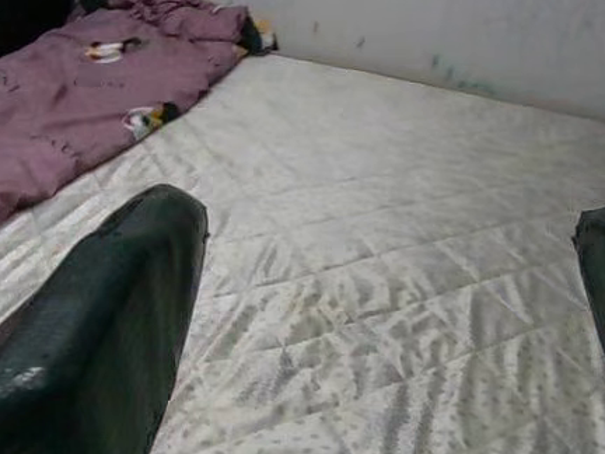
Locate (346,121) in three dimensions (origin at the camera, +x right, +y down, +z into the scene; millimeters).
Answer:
(86, -208, 1109)

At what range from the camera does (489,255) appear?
0.780 metres

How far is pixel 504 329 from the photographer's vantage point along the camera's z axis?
66.0cm

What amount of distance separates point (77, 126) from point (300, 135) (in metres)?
0.371

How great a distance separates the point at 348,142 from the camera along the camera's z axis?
1.032 m

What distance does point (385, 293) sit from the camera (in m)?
0.698

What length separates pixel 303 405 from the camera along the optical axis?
21.83 inches

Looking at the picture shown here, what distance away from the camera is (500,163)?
1.023 m

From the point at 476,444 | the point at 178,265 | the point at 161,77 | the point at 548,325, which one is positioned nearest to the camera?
the point at 178,265

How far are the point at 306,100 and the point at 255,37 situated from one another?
0.277 meters

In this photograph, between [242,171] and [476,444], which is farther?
[242,171]

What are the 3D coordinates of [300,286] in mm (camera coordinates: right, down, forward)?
(-2, 71, 695)

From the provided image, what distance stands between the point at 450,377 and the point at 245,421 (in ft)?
0.704

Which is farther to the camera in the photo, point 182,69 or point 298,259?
point 182,69

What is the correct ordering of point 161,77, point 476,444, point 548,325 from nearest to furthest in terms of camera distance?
1. point 476,444
2. point 548,325
3. point 161,77

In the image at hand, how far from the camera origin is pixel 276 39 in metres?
1.413

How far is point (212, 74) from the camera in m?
1.191

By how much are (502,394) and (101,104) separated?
0.798 metres

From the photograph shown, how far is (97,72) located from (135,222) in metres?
1.144

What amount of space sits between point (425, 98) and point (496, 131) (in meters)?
0.187

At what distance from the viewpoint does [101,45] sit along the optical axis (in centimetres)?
122.4

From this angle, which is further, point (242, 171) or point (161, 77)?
point (161, 77)

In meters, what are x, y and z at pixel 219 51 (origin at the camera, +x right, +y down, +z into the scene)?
(-0.187, -0.393, 1.272)
